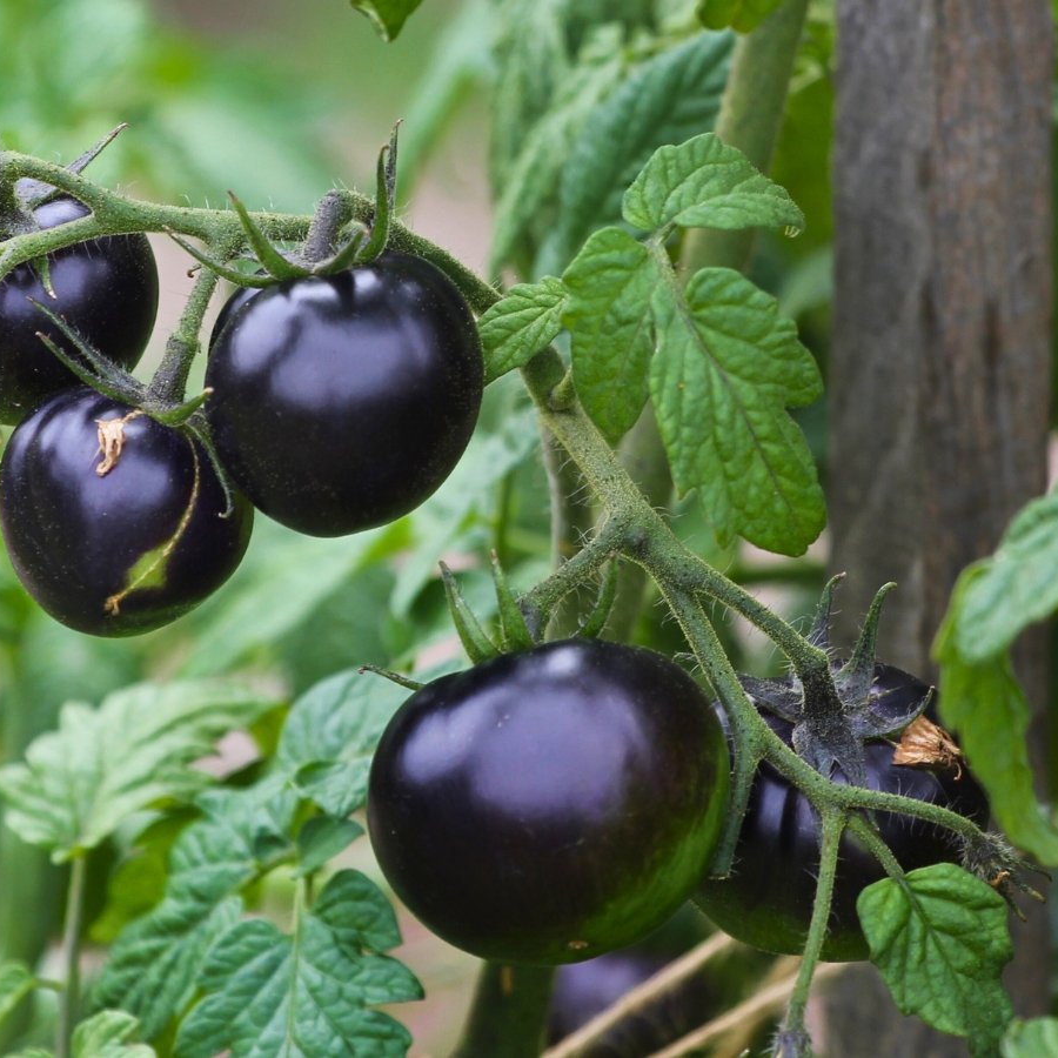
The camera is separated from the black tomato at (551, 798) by 0.35 m.
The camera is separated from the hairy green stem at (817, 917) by 0.36 m.
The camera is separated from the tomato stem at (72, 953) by 0.46 m.
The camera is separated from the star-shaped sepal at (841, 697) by 0.38 m.
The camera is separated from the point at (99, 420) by 0.36 m.
